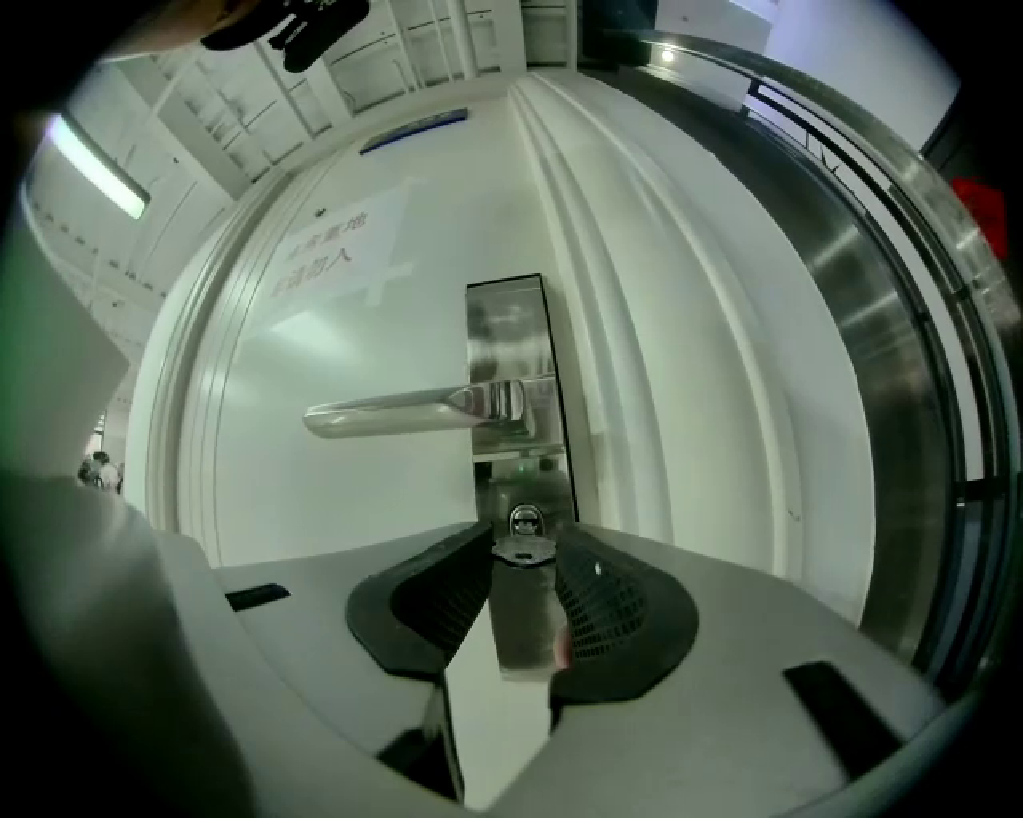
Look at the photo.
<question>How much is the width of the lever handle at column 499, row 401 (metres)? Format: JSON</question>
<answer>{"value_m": 0.020}</answer>
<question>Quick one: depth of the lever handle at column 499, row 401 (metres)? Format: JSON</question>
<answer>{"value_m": 0.115}</answer>
